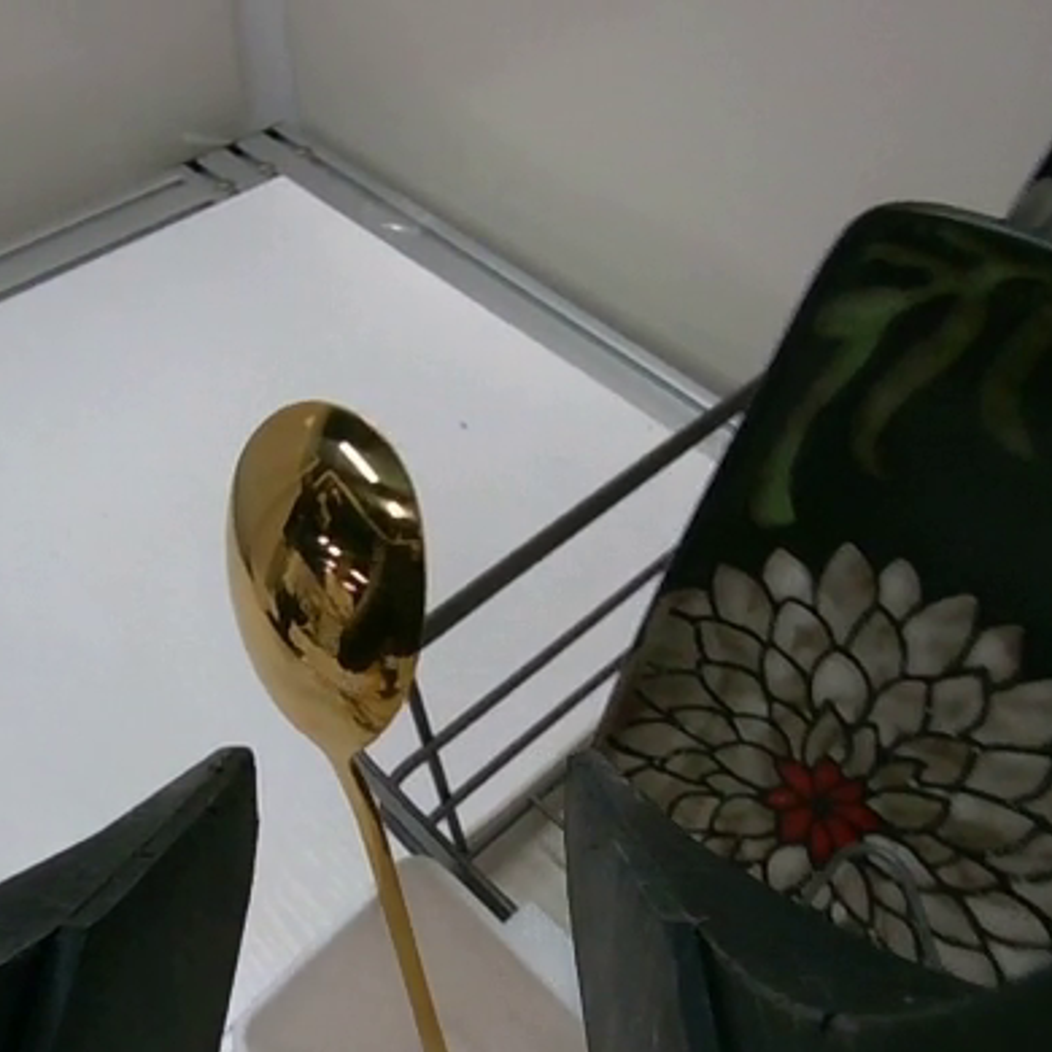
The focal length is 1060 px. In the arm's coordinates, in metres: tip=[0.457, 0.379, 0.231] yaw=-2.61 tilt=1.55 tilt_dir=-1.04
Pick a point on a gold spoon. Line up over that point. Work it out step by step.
Gold spoon: at (325, 527)
Going straight down, the gripper lands at: (406, 966)
Offset right in the picture: about -0.013 m
Offset up in the picture: about 0.033 m
Picture right, in the arm's axes = (cos(yaw), sin(yaw)) = (cos(-2.61), sin(-2.61)) = (-0.862, -0.507)
Picture up, in the arm's axes = (-sin(yaw), cos(yaw)) = (0.507, -0.862)
Move = offset right * picture right + offset up * picture up = -0.013 * (-0.862, -0.507) + 0.033 * (0.507, -0.862) = (0.028, -0.022) m
New position = tip + move = (0.457, 0.379) + (0.028, -0.022) = (0.485, 0.357) m
Distance to move = sqrt(0.028^2 + (-0.022)^2) = 0.036 m
Lined up before moving (within 0.02 m)? 0.036 >= 0.02, so no
